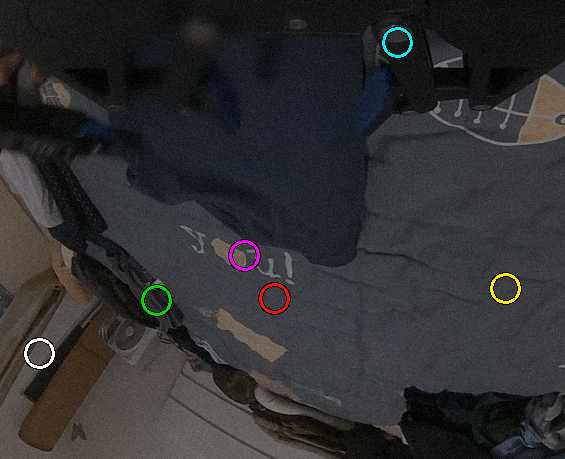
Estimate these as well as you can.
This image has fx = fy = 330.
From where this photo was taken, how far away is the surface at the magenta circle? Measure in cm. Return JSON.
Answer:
{"value_cm": 44.5}
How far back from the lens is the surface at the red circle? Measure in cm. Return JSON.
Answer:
{"value_cm": 50.8}
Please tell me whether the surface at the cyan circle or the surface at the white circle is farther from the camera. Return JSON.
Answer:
{"value": "surface at the white circle"}
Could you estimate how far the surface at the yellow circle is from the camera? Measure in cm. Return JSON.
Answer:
{"value_cm": 24.0}
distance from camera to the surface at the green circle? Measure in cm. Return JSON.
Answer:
{"value_cm": 87.6}
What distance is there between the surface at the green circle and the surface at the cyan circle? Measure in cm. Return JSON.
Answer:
{"value_cm": 93.2}
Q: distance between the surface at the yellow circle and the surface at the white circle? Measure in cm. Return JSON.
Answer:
{"value_cm": 221.8}
